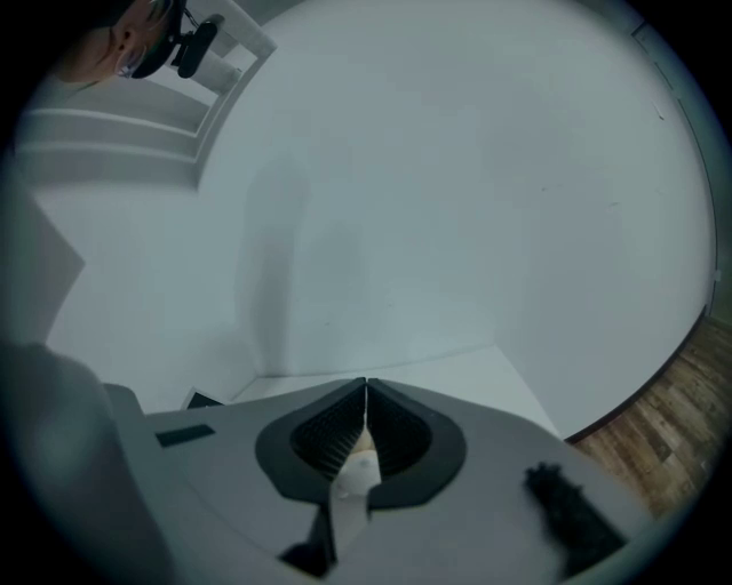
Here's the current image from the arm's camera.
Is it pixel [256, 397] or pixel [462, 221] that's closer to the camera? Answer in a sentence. Comparing how far pixel [256, 397] and pixel [462, 221] are from the camera, the nearer is pixel [462, 221].
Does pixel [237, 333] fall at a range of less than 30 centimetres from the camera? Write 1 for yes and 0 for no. 0
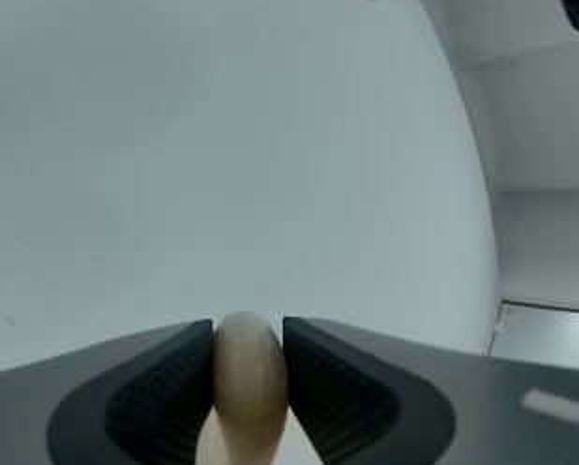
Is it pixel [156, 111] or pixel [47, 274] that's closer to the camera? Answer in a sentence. Comparing how far pixel [156, 111] and pixel [47, 274] are from the camera, the nearer is pixel [47, 274].
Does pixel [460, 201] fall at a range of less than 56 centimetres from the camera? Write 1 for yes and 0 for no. 0
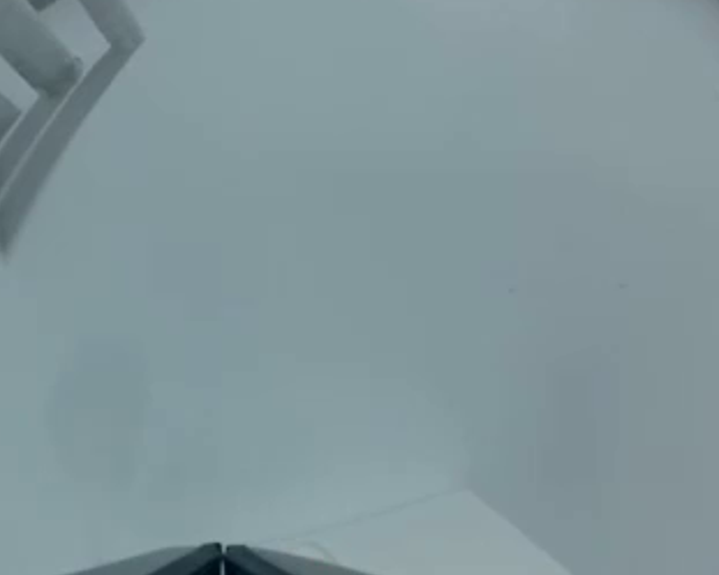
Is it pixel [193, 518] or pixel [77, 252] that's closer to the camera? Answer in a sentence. Comparing how far pixel [193, 518] and pixel [77, 252] are from the camera, the nearer is pixel [193, 518].
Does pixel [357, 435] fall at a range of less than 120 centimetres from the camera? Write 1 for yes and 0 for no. 1
